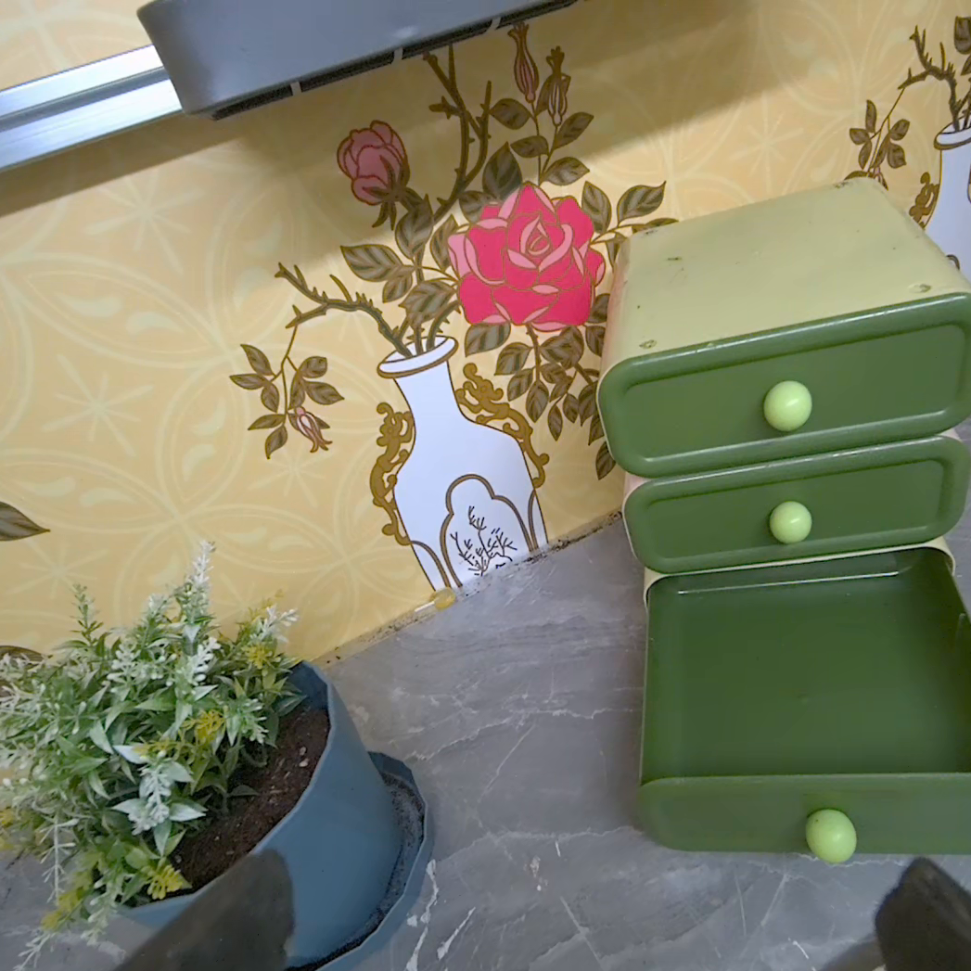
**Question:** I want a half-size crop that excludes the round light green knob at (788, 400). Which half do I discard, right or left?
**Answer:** right

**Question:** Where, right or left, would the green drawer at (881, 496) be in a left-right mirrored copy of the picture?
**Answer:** left

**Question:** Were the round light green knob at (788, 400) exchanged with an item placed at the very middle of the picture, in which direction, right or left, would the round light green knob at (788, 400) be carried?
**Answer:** left

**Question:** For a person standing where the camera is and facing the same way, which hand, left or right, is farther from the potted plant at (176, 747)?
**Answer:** right

